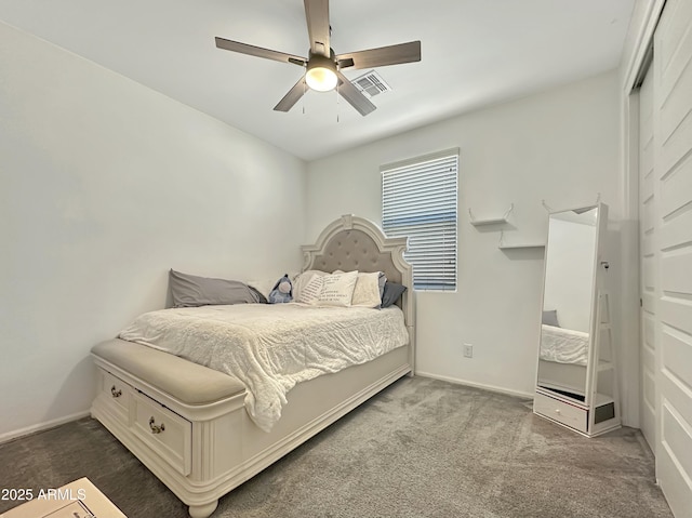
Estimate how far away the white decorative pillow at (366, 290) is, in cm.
287.3
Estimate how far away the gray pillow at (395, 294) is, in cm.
295.3
